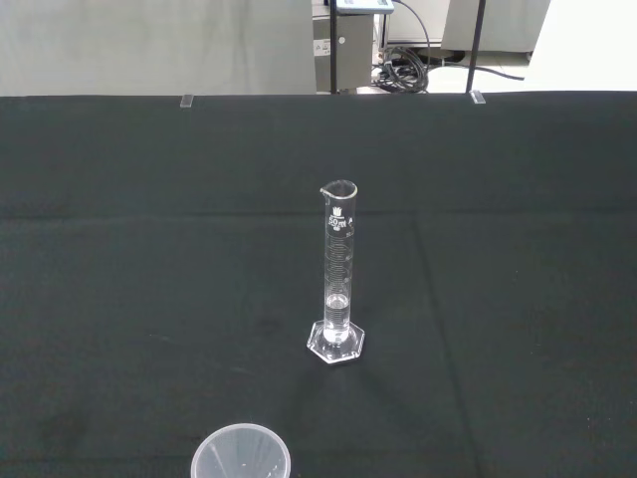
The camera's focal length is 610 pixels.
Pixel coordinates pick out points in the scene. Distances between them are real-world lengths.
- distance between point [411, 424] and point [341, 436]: 6.6 centimetres.
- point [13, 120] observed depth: 97.8 centimetres.
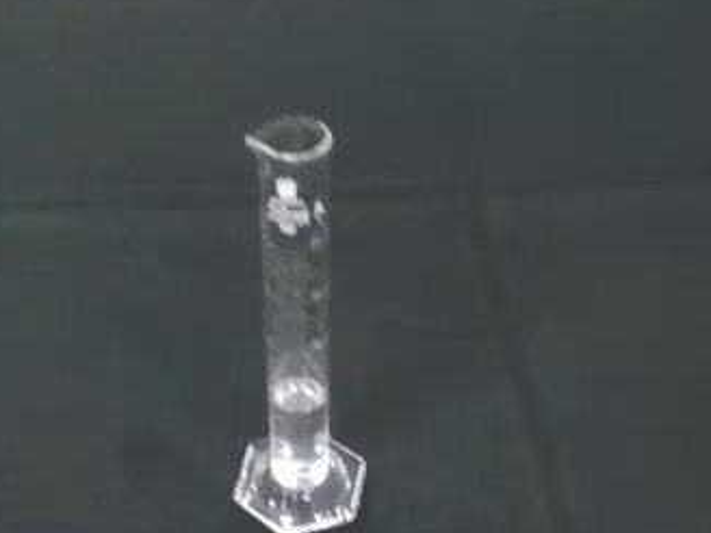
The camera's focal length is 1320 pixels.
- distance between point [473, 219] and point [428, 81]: 14.7 centimetres.
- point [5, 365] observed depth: 66.5 centimetres.
